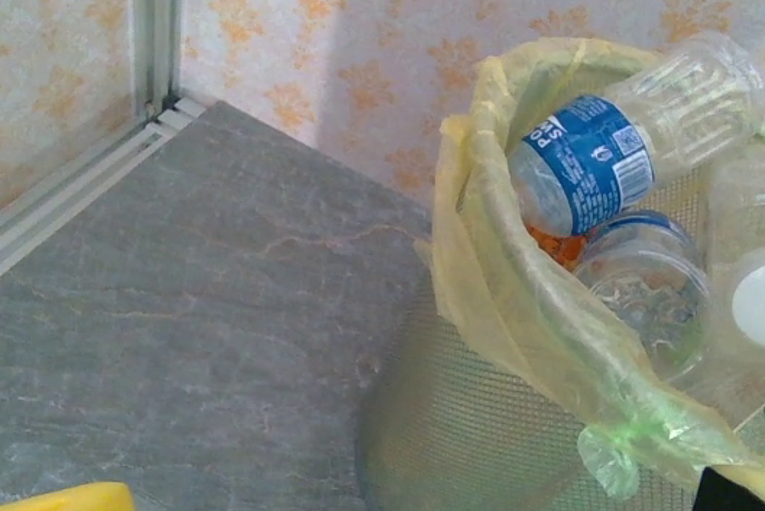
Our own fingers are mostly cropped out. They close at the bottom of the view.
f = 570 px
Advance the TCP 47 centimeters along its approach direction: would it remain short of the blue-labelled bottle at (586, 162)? Nope.
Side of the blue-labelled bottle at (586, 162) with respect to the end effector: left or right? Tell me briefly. Should be right.
